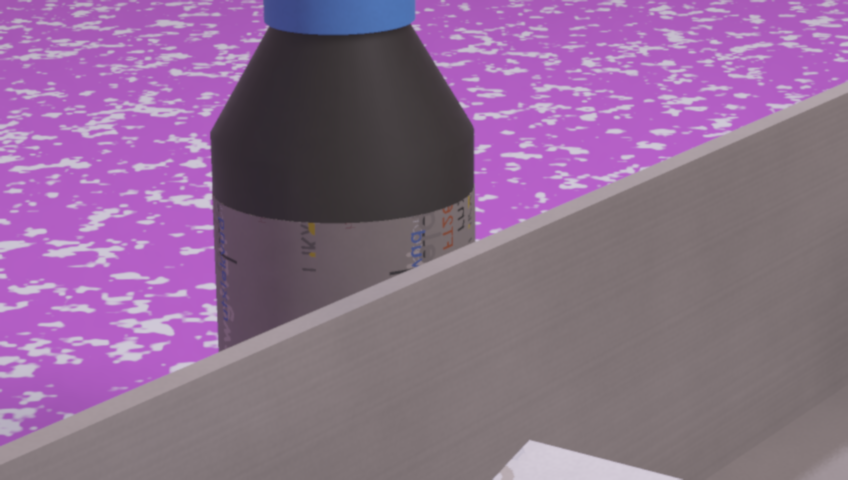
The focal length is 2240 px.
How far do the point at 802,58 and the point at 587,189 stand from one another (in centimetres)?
20.7

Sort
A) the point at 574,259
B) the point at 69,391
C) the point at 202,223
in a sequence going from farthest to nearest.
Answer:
the point at 202,223 > the point at 69,391 > the point at 574,259

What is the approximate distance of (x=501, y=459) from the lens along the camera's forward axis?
40.7 cm

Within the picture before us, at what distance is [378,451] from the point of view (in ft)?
1.228

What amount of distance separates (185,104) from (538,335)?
0.424 metres

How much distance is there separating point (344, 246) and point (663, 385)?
2.89 inches

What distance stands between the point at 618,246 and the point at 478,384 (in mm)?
49

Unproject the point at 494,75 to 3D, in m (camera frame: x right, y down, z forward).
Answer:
(0.027, -0.063, 0.853)

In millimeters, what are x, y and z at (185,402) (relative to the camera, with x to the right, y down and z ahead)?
(-35, 24, 331)

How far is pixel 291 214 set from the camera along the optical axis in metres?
0.429

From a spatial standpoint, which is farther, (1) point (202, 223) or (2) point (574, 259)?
(1) point (202, 223)

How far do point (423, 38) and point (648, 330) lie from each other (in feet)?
1.600

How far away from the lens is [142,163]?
73.6 cm

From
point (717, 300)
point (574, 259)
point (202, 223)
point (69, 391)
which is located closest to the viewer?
point (574, 259)

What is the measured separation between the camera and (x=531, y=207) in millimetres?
682

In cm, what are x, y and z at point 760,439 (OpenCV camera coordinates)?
(7.4, 4.4, 49.4)

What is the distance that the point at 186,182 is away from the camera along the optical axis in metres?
0.714

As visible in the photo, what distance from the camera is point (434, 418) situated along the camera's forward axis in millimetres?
386

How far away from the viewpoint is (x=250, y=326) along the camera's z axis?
441mm

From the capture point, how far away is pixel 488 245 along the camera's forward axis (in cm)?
39.4

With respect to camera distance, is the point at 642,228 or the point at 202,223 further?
the point at 202,223

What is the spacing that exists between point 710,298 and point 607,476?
11.8 centimetres
